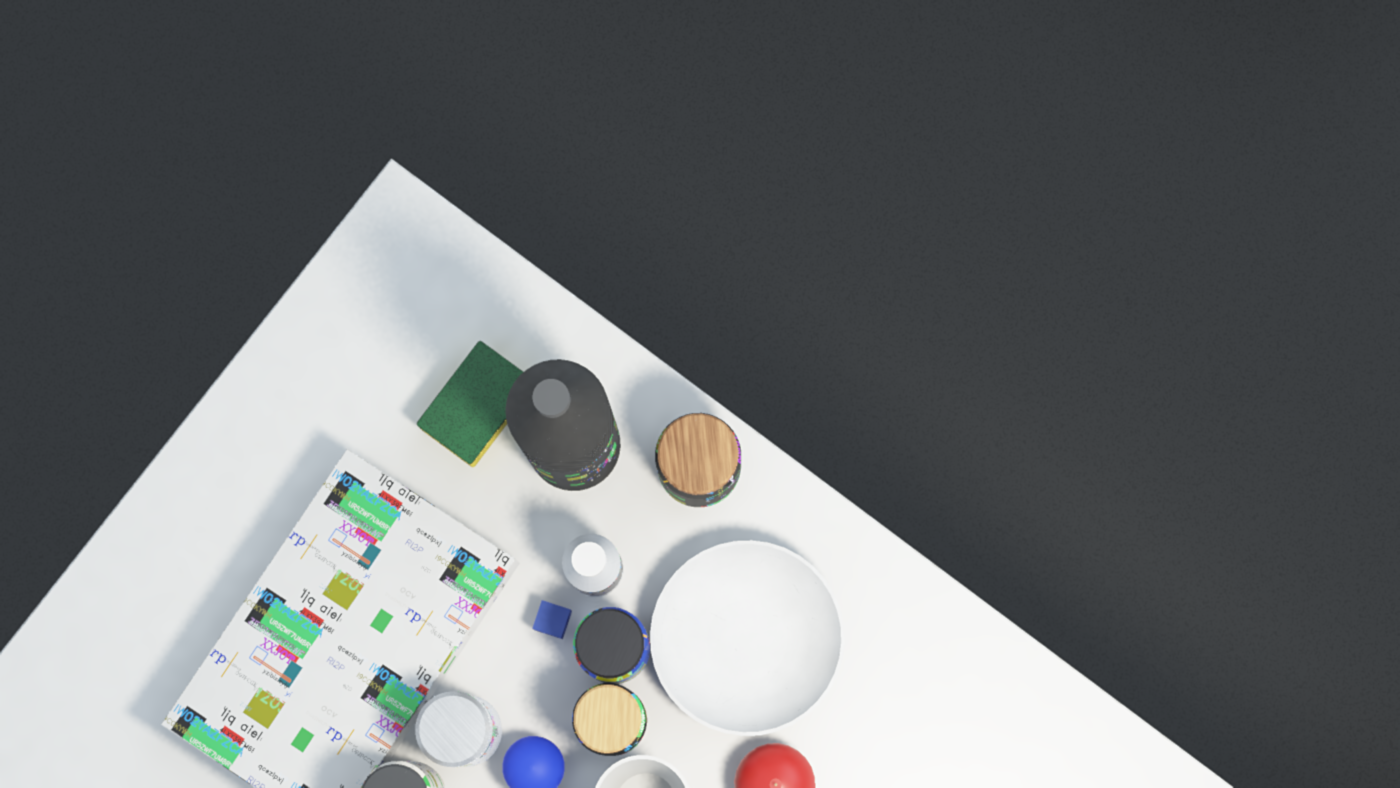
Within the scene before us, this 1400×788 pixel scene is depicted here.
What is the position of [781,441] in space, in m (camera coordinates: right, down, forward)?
(0.101, 0.059, 3.112)

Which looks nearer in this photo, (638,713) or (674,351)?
(638,713)

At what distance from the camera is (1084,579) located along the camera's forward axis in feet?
10.12

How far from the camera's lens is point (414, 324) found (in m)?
2.37

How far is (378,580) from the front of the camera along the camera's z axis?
7.477 ft

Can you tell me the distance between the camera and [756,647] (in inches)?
91.12

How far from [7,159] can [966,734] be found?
60.95 inches

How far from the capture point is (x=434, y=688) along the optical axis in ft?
7.54

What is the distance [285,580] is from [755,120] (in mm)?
1124

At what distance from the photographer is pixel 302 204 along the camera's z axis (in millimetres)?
3163

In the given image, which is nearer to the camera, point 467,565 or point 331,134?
point 467,565

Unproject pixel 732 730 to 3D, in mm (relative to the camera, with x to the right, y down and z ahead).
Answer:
(29, 304, 2263)

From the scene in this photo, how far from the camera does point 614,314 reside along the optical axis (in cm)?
313.8

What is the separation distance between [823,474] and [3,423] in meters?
1.03

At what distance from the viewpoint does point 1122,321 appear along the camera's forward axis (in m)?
3.13

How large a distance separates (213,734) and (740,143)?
120.6 centimetres

